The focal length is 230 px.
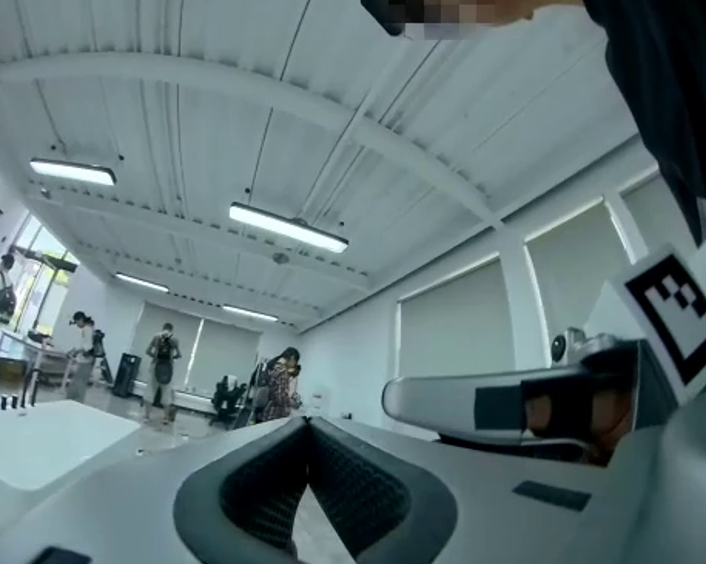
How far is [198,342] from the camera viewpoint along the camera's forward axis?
4171 millimetres

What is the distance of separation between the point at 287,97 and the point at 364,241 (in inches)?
70.38

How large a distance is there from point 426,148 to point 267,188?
1442 millimetres

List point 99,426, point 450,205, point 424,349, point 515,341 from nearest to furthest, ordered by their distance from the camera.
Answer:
point 99,426 < point 515,341 < point 450,205 < point 424,349

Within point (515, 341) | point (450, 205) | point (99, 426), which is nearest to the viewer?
point (99, 426)

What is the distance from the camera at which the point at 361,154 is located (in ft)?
5.95

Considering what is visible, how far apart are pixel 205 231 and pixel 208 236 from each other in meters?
0.08

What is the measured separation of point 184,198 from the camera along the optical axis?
2.12m

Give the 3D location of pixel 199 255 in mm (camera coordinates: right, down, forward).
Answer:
(-2408, -484, 3215)

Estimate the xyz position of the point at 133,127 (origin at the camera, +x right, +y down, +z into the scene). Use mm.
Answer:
(-1796, -1440, 1298)

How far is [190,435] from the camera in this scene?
270.7 centimetres

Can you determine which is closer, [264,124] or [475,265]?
[264,124]

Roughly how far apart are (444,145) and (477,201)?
0.55 metres

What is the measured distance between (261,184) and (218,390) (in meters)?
4.25

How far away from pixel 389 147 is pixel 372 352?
8.637ft

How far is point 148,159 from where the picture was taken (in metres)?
1.62

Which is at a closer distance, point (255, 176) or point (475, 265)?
point (255, 176)

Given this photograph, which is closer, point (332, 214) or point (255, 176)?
point (255, 176)

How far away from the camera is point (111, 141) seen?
1.33 m

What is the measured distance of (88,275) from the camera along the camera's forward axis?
10.633ft

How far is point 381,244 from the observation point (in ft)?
9.34

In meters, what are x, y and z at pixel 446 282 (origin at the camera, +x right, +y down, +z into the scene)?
(1.081, -0.002, 2.708)

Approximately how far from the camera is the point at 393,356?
300.5 centimetres
